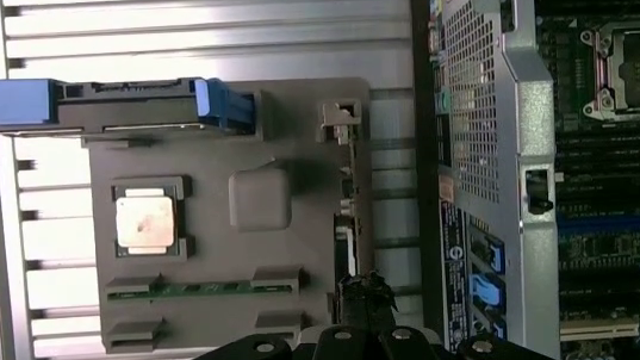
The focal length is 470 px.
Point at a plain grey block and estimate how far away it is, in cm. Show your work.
Position in the image: (260, 192)
Opposite edges: (260, 168), (260, 230)
Apparent size = 230 - 168 = 62 px
True size ≈ 3.0 cm
Distance from the camera = focal length * true size / apparent size = 470 * 3.0 / 62 = 22.7 cm
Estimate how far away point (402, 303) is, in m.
0.38
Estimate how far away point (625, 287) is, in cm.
36.5
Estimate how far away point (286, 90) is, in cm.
36.5
